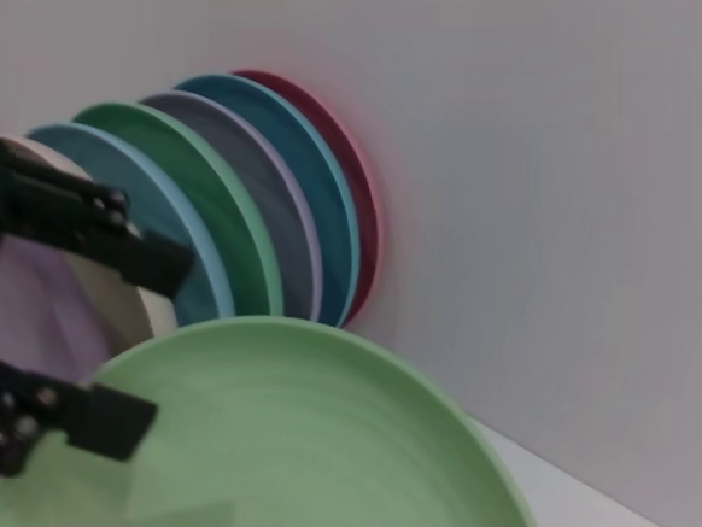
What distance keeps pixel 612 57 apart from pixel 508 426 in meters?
0.245

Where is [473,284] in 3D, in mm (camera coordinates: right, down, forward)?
(75, 13, 447)

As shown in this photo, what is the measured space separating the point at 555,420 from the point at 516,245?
0.388 feet

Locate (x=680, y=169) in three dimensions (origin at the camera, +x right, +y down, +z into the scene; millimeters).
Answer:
(158, -45, 350)

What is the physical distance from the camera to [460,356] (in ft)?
1.568

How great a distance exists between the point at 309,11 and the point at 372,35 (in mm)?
45

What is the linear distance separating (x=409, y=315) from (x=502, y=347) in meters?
0.068

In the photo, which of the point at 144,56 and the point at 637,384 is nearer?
the point at 637,384

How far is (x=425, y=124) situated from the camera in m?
0.421

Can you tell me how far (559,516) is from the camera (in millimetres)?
445

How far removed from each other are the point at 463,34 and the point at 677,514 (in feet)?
0.994

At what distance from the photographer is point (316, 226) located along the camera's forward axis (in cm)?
42.2

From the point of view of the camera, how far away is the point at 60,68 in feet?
1.970

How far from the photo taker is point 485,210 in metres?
0.420

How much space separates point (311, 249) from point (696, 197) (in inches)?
7.75

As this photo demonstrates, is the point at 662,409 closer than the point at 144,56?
Yes

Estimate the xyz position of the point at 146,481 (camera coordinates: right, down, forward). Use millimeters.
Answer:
(-82, 88, 297)

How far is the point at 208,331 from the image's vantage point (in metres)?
0.296

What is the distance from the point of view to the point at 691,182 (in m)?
0.349

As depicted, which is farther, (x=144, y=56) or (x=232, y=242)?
(x=144, y=56)

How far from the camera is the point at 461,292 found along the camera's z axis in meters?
0.455
